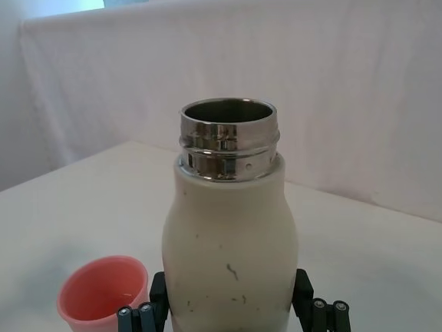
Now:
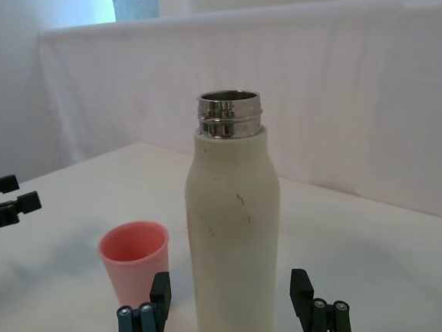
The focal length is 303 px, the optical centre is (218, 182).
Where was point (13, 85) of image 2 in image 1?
out of view
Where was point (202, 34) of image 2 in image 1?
[195, 20]
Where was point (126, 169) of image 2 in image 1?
[115, 174]
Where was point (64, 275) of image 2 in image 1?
[33, 313]
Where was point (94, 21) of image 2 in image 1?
[81, 9]
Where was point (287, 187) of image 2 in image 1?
[293, 194]
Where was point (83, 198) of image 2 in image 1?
[64, 210]
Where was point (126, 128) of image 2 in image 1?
[116, 127]
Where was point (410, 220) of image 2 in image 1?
[439, 237]
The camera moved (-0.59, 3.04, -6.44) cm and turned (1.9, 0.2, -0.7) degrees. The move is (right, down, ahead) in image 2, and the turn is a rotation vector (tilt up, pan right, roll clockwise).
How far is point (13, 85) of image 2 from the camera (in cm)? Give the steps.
Same point in image 1: out of view, so can't triangulate
Depth ≈ 87.8 cm
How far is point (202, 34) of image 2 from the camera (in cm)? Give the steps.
Same point in image 1: (195, 20)
Lens distortion: small
Corrected for the turn = (195, 20) rotated by (-1.9, -0.2, 0.7) degrees = (196, 32)
Parallax in x = 196 - 202 = -6 px, too small to triangulate
Depth ≈ 56.6 cm
